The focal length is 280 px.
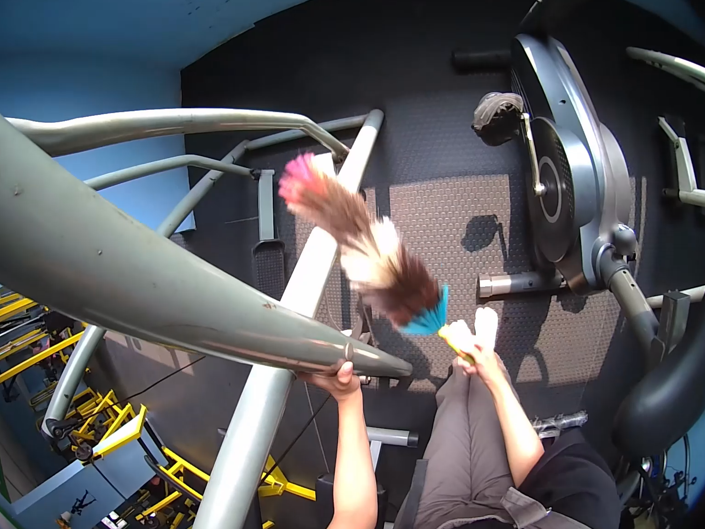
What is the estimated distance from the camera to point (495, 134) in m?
0.517

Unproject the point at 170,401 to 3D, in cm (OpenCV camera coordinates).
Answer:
(-166.1, 129.0, 199.7)

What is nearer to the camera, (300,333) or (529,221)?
(300,333)

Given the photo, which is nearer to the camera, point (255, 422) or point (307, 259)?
point (255, 422)

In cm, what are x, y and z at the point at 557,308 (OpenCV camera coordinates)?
(77.1, 16.9, 85.0)

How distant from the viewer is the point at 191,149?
1.238 metres

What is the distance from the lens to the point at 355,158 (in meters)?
0.609

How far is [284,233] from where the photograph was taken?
3.741 feet

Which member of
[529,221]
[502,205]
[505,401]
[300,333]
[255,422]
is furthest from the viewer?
[502,205]

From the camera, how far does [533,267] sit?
2.615 feet

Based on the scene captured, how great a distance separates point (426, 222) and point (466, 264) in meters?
0.201

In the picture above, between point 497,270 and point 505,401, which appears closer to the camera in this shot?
point 505,401

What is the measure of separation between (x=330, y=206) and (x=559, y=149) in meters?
0.467

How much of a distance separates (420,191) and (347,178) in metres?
0.432

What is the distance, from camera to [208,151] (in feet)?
4.056

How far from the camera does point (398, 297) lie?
412 millimetres

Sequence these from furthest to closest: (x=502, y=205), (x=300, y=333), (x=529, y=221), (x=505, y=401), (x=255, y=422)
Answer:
(x=502, y=205) > (x=529, y=221) > (x=505, y=401) > (x=255, y=422) > (x=300, y=333)

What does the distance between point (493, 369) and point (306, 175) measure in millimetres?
433

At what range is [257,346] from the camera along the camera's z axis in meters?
0.157

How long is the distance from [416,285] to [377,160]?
65.4 cm

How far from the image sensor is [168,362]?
1.673 m

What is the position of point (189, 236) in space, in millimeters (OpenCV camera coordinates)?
(-844, -144, 1298)

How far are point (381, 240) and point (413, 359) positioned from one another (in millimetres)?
807
